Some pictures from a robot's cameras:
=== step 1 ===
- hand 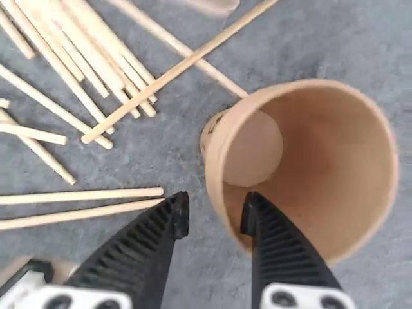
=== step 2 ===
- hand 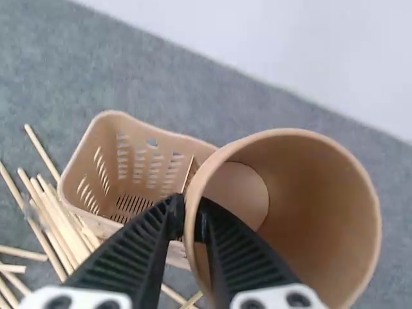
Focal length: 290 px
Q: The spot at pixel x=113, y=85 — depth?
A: 39.5 cm.
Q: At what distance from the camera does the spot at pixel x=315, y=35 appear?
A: 38.2 cm.
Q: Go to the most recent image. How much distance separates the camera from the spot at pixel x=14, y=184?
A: 31.2 cm.
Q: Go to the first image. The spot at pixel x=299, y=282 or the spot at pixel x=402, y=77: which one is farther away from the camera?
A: The spot at pixel x=402, y=77.
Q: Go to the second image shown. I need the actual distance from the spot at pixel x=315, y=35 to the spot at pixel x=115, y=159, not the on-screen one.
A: 30.0 cm.
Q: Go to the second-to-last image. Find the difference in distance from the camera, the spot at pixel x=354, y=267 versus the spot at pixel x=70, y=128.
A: 6.9 cm.
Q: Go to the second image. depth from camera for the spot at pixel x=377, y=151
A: 46.8 cm.
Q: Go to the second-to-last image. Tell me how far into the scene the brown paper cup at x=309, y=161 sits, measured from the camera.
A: 18.0 cm.
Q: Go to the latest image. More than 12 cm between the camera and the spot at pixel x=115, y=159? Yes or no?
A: Yes.
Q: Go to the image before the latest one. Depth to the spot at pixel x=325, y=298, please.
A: 7.4 cm.
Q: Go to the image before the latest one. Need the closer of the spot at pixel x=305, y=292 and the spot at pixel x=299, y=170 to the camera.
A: The spot at pixel x=305, y=292.
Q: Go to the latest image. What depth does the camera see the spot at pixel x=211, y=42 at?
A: 43.8 cm.
